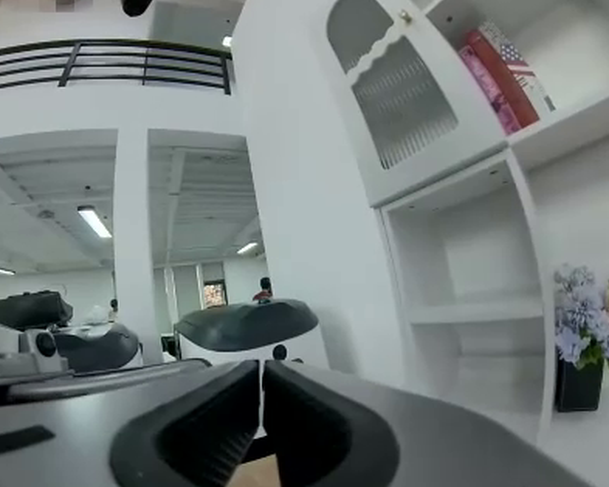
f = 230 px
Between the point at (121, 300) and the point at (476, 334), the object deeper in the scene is the point at (121, 300).
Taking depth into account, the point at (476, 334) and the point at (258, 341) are 61.2 centimeters apart.
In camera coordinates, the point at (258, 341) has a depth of 67.1 centimeters.
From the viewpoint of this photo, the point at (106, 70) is 128.0 centimeters away.
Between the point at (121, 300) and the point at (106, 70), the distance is 195.6 centimeters.
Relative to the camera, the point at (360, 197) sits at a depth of 86.5 centimeters.
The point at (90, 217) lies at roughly 194.4 centimeters from the camera.
